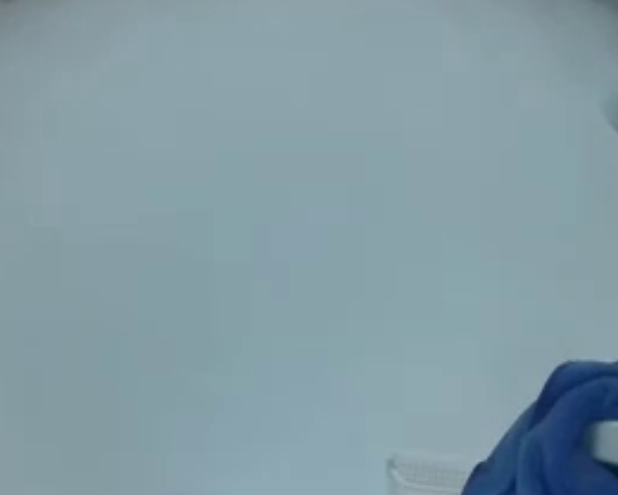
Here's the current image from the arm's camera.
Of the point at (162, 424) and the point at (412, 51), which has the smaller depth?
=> the point at (162, 424)
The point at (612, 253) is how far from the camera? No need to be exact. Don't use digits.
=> seven hundred forty-nine millimetres
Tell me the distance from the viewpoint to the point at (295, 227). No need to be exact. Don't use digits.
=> eight hundred forty-seven millimetres
